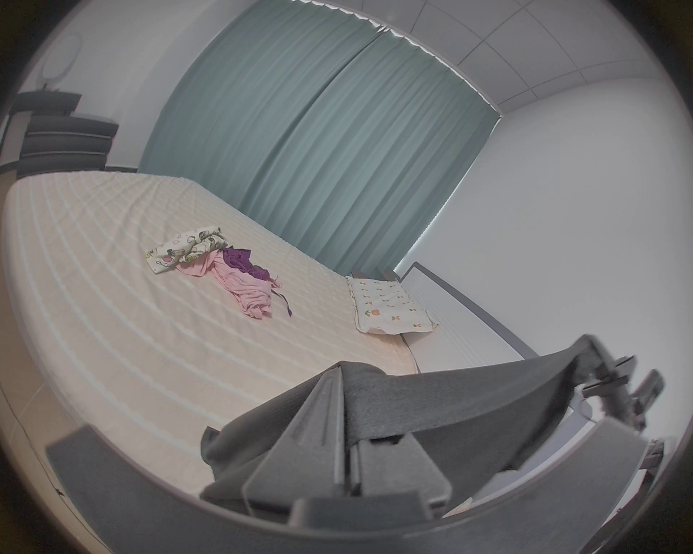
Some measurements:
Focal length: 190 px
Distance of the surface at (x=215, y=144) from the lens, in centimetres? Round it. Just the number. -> 136
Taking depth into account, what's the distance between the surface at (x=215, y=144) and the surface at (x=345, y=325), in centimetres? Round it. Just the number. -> 206
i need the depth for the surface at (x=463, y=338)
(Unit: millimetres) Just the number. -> 737
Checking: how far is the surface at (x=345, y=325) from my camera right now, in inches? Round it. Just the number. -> 34
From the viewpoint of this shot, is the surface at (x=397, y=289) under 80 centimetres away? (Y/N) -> N.
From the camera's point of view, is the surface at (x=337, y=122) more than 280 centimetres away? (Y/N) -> N.
